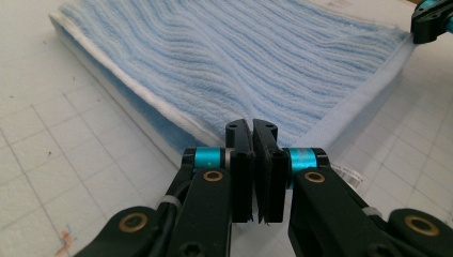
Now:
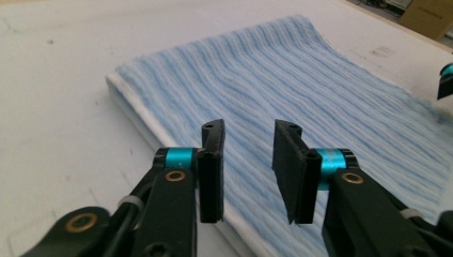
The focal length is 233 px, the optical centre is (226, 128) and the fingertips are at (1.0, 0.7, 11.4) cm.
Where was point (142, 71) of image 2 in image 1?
[81, 6]
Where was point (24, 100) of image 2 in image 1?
out of view
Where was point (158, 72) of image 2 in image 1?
[99, 8]
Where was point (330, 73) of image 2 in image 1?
[274, 16]
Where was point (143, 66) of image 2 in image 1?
[82, 3]
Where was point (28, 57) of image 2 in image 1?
out of view
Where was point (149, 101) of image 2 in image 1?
[88, 30]
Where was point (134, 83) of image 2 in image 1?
[72, 15]
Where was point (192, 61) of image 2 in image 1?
[136, 1]
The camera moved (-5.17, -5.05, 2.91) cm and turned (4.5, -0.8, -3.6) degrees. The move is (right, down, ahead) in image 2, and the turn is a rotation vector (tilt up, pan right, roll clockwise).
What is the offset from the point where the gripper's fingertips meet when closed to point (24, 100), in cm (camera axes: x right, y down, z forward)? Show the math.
In image 1: out of view, so can't triangulate
Depth ~ 17.2 cm
Right of the camera ~ -15.2 cm
Down from the camera ~ -2.1 cm
From the fingertips = (right, down, depth) - fingertips = (-15.2, -2.1, 17.2) - (1.0, 0.7, 11.4) = (-16.2, -2.8, 5.8) cm
Would the fingertips close on that exact spot? no
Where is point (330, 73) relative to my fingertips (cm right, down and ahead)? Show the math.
In image 1: (274, 16)
Lens distortion: small
With the camera's turn undone = (274, 16) rotated by (-4.5, 0.8, 3.6) degrees = (282, 41)
Shift in x = 282 - 330 = -48 px
Pixels from centre = 282 - 226 = 56 px
Depth = (focal length * move right - pixels from centre * move ahead) / shift = (233 * (-5.17) - 56 * 2.91) / (-48) = (-1204.61 - 162.96) / (-48) = -1367.57 / (-48) = 28.5 cm
Right of the camera = (x - centre x) * depth / focal length = (330 - 226) * 28.5 / 233 = 12.7 cm
Down from the camera = (y - centre y) * depth / focal length = (73 - 128) * 28.5 / 233 = -6.7 cm
From the fingertips = (right, down, depth) - fingertips = (12.7, -6.7, 28.5) - (1.0, 0.7, 11.4) = (11.7, -7.4, 17.1) cm
Would the fingertips close on that exact spot? no
